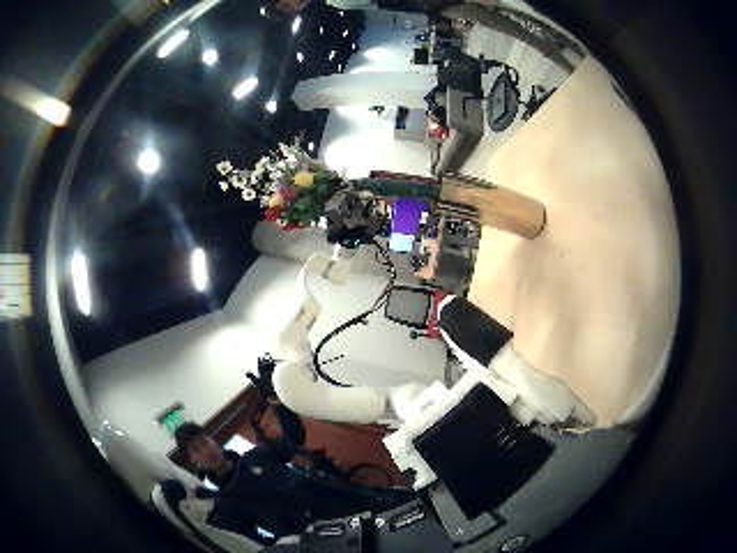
Compute the depth of the surface at (x=404, y=137) in camera coordinates. Report lengths in m. Around 3.61 meters.
Guess how far the surface at (x=406, y=171) is from the lens. Report lengths in m. Around 3.84 meters.
Calculate the distance from the surface at (x=328, y=432) to the surface at (x=404, y=144). Report lengths in m. Around 5.51 meters.
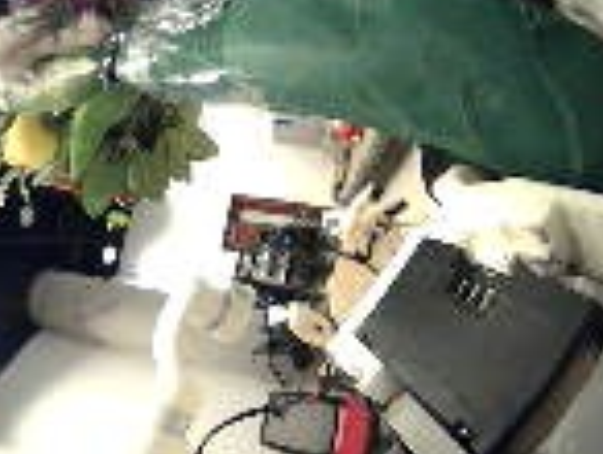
Compute the depth of the surface at (x=233, y=179) in camera coordinates. Report lengths in m. Around 4.75 meters.
Guess how far the surface at (x=30, y=410) is from the lens. Report lengths in m. Around 1.59 meters.
Calculate the distance from the surface at (x=282, y=435) to the surface at (x=43, y=282). Report lengths in m. Around 2.71 meters.
